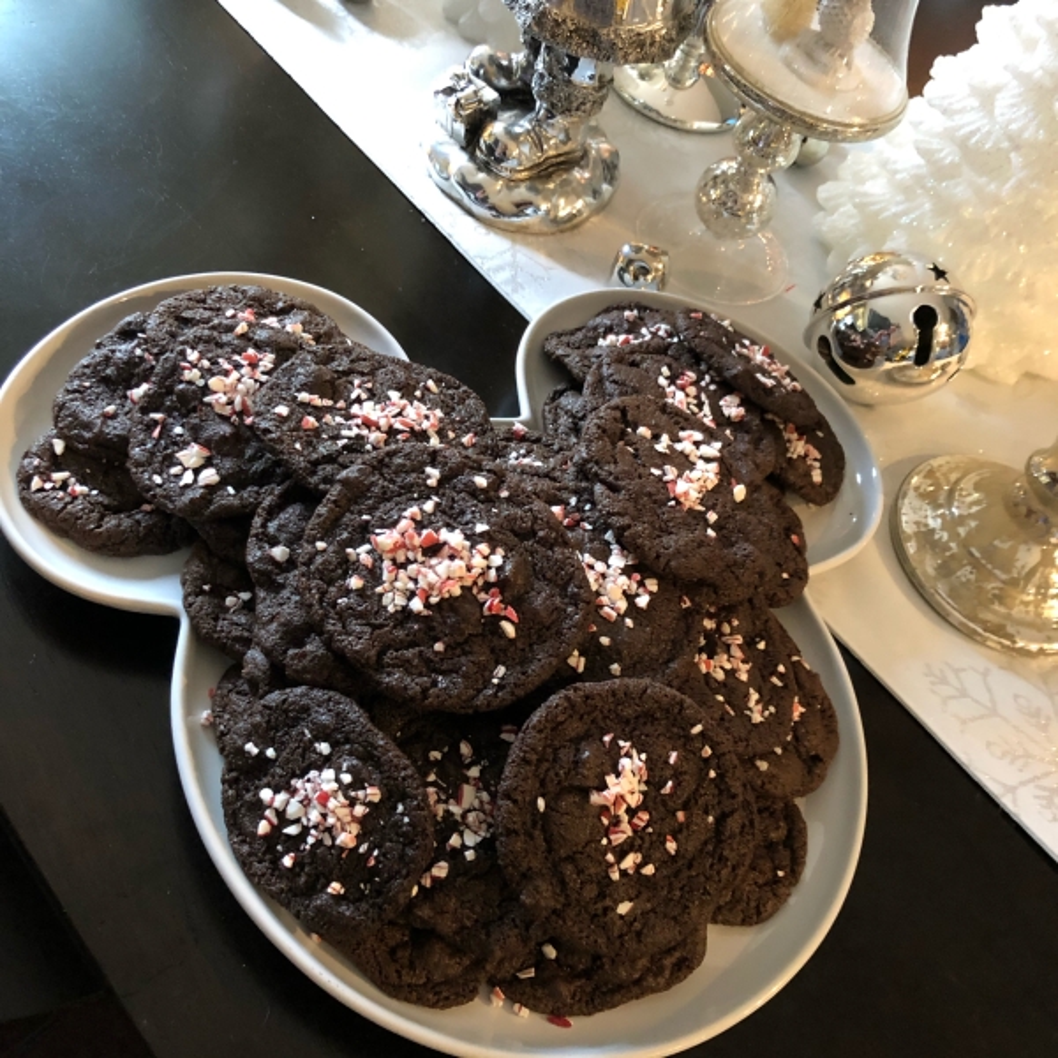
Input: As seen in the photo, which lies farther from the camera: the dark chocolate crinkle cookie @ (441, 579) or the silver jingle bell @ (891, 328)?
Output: That's the silver jingle bell.
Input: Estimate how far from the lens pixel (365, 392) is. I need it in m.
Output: It's 0.451 m away.
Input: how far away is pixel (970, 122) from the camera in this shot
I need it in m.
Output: Estimated at 0.538 m.
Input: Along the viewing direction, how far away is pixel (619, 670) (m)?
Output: The depth is 0.424 m.
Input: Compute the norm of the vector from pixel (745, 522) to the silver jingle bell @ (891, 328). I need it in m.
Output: My estimate is 0.117 m.
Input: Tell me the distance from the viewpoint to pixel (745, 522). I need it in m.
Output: Approximately 0.462 m.
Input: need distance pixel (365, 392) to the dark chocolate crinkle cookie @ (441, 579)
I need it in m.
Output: Around 0.076 m, point to point.
